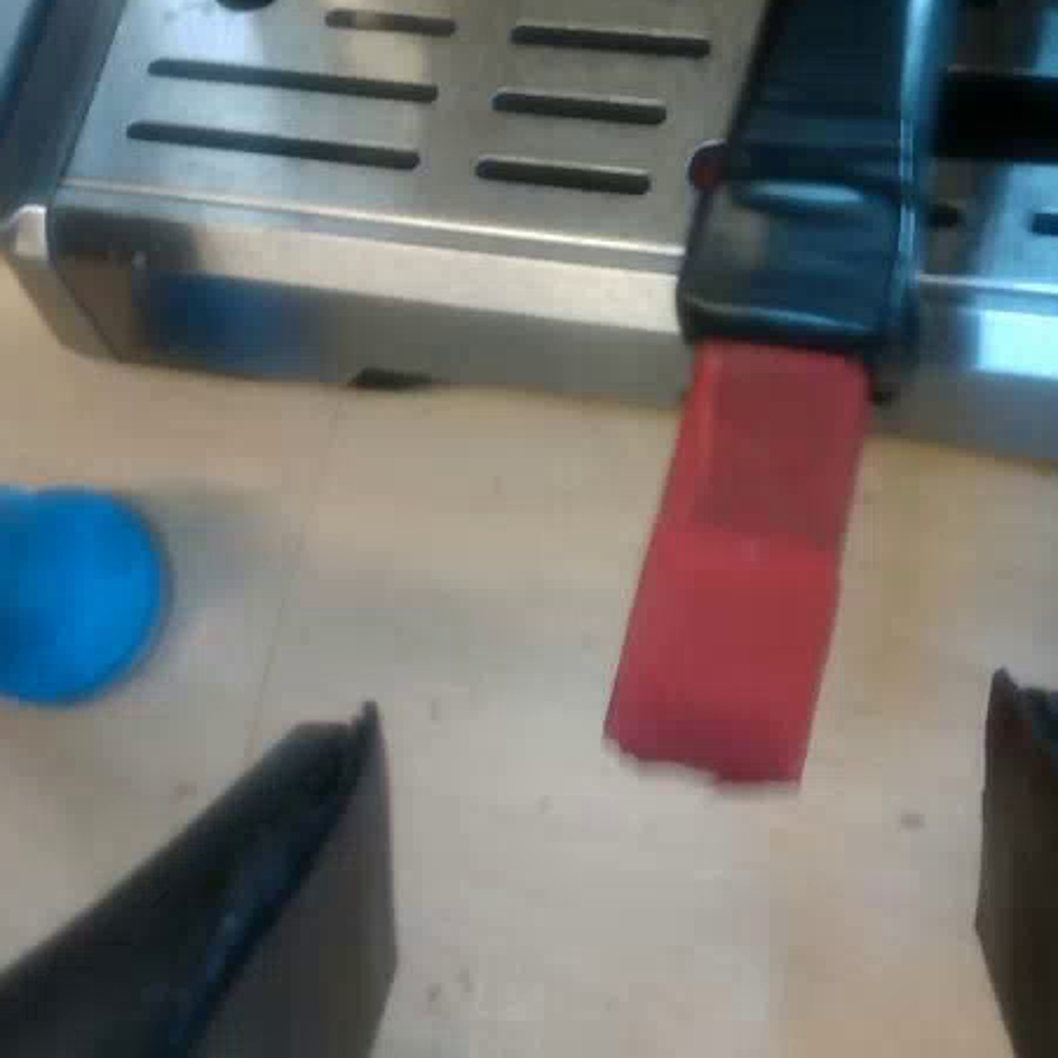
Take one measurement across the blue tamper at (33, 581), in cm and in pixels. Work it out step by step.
Real span ~ 4.8 cm
Edges: (19, 703), (44, 488)
Span in pixels = sqrt((44 - 19)**2 + (703 - 488)**2) = 216 px
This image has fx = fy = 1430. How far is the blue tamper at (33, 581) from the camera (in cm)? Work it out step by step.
Distance from the camera = focal length * real span / span in pixels = 1430 * 4.8 / 216 = 31.8 cm
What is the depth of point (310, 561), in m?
0.331
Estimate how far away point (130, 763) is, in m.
0.323
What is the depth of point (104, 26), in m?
0.317
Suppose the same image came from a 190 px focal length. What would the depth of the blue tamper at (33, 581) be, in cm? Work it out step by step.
Distance from the camera = focal length * real span / span in pixels = 190 * 4.8 / 216 = 4.2 cm
